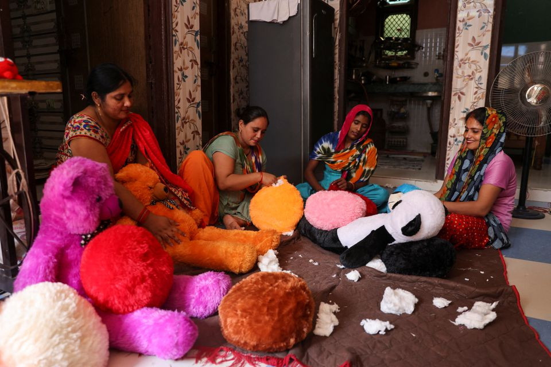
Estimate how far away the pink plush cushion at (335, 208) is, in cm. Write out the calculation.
Edges: (303, 210), (366, 210)
Actual span ≈ 33.3 cm
Span in pixels = 366 - 303 = 63 px
Focal length ≈ 400 px
Distance = focal length × actual span / span in pixels = 400 × 33.3 / 63 = 211.4 cm
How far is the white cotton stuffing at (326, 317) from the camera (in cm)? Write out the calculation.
Edges: (331, 303), (323, 336)
Actual span ≈ 11.8 cm
Span in pixels = √((331 - 323)² + (336 - 303)²) = 34 px
Distance = focal length × actual span / span in pixels = 400 × 11.8 / 34 = 138.8 cm
